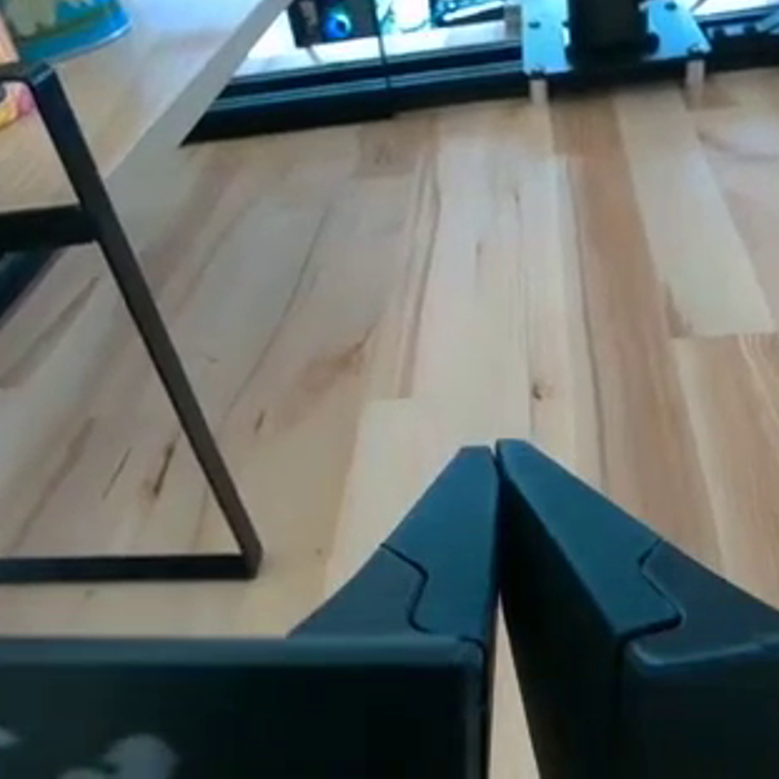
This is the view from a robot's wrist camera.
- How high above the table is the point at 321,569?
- about 0.0 centimeters
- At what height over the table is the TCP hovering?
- about 14.4 centimeters
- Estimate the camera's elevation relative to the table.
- about 22.7 centimeters
